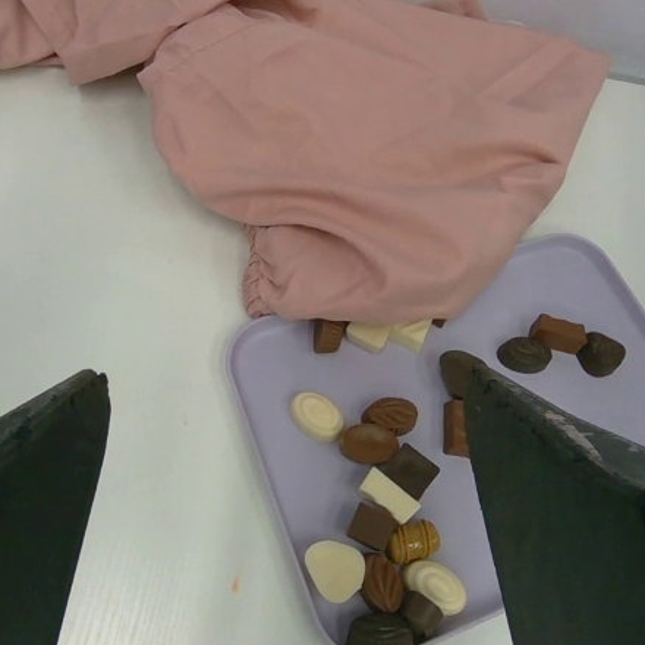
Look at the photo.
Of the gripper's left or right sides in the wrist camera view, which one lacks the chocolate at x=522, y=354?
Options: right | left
left
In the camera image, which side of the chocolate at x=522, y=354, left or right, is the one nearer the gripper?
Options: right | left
left
